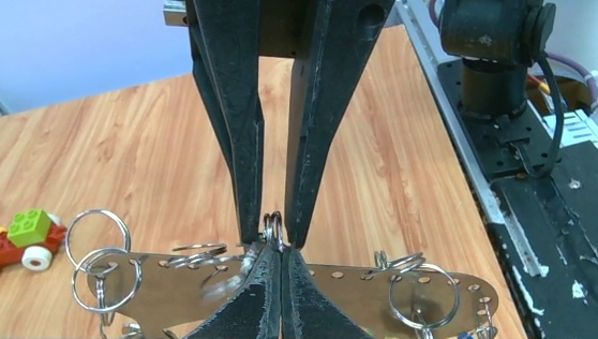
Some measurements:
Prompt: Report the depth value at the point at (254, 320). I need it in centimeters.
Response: roughly 8.6 cm

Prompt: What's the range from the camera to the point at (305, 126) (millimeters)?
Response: roughly 146 mm

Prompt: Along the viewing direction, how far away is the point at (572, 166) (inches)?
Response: roughly 16.8 in

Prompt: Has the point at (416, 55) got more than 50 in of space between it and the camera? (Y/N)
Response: N

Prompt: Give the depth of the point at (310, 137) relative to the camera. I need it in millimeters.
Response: roughly 146 mm

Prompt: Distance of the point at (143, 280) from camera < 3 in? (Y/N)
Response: N

